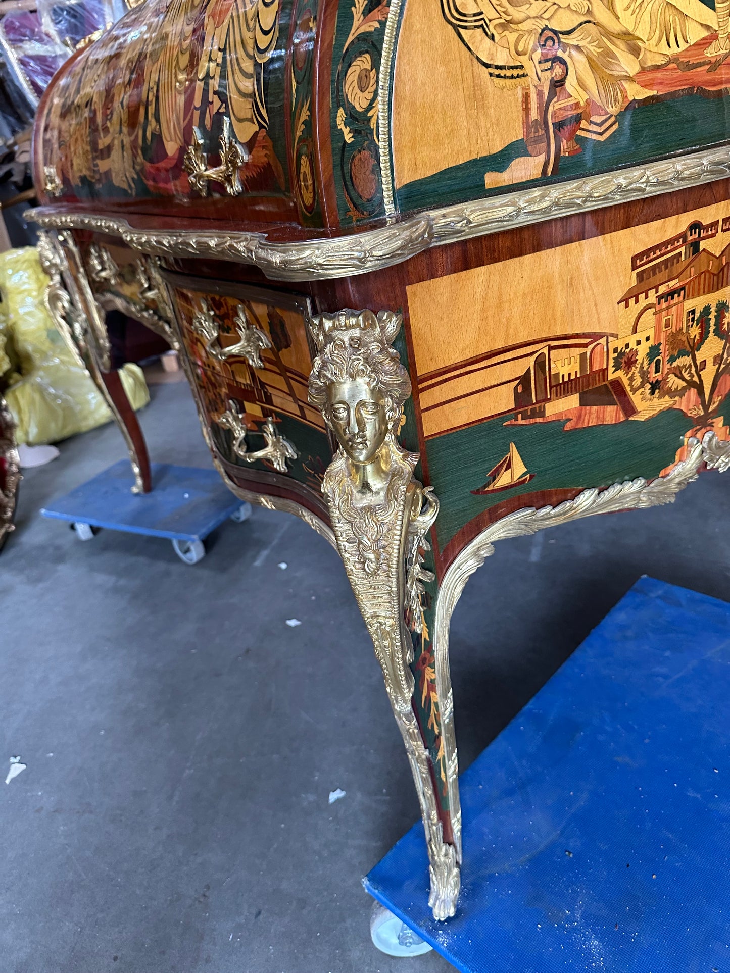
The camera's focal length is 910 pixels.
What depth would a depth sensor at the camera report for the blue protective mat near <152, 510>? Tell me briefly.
Close to 244.7 cm.
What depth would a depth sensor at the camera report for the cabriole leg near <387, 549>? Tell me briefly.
Close to 98.9 cm.
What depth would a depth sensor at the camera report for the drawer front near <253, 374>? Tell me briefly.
Close to 119.9 cm.
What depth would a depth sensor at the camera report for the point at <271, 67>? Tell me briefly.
Close to 90.2 cm.
